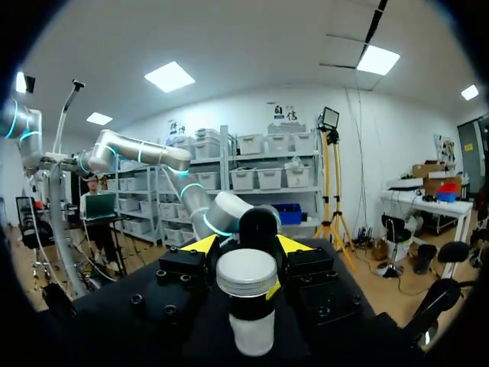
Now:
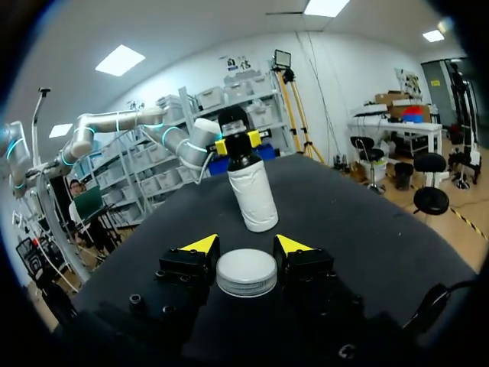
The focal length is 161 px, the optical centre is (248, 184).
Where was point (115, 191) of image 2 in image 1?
[133, 200]
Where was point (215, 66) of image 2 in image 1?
[263, 109]
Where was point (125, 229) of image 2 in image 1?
[129, 238]
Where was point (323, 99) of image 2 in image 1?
[362, 166]
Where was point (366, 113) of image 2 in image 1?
[402, 187]
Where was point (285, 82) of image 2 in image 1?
[328, 144]
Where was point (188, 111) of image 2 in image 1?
[225, 151]
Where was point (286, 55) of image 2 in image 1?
[334, 114]
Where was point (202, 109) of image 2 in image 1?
[239, 154]
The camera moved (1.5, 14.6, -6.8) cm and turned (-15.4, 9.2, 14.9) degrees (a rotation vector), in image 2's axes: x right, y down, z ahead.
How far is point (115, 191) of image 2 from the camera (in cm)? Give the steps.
Match in image 1: (133, 200)
Lens distortion: too large to triangulate
Depth by eye ≈ 203.5 cm
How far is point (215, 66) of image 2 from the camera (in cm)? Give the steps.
Match in image 1: (263, 109)
Lens distortion: too large to triangulate
Depth by eye ≈ 202.8 cm
